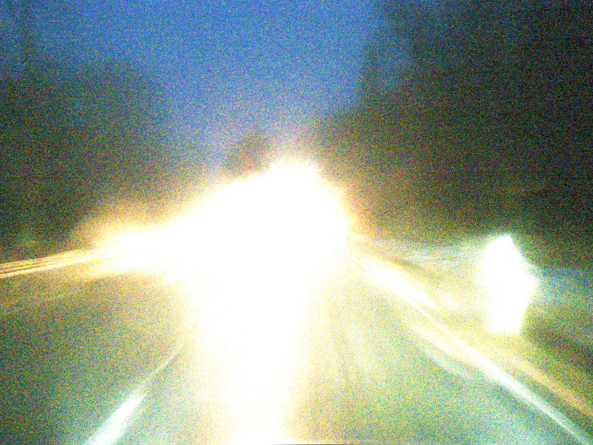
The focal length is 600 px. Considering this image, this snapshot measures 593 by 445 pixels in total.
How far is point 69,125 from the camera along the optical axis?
63.6ft

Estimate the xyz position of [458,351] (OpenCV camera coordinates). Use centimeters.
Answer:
(180, 137, 660)

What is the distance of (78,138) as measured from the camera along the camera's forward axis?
762 inches

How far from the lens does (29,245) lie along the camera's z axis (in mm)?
19599

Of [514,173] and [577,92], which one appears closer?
[577,92]

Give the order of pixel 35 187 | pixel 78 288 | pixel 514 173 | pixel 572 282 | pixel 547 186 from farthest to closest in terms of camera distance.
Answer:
1. pixel 514 173
2. pixel 35 187
3. pixel 547 186
4. pixel 78 288
5. pixel 572 282

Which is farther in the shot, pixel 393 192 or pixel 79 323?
pixel 393 192

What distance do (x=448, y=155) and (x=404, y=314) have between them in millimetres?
27696

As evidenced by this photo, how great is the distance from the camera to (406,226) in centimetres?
4196

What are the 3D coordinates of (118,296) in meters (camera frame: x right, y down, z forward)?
(-3.30, 1.31, 11.25)

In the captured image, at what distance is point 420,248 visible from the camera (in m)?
22.6

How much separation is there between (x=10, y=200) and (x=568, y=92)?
17.2 meters

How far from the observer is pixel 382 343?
6.87 meters

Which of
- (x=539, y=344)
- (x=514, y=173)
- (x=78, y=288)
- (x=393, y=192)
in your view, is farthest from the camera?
(x=393, y=192)

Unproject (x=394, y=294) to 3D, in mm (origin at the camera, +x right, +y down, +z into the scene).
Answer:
(1832, 1279, 11172)

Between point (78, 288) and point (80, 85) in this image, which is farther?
point (80, 85)

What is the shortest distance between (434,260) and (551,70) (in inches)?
241

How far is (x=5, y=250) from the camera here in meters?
19.5

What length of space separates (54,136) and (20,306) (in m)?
10.4

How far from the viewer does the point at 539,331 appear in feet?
21.6

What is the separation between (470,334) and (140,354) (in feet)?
13.2

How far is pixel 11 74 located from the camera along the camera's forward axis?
748 inches

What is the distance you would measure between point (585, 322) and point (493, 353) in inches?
104
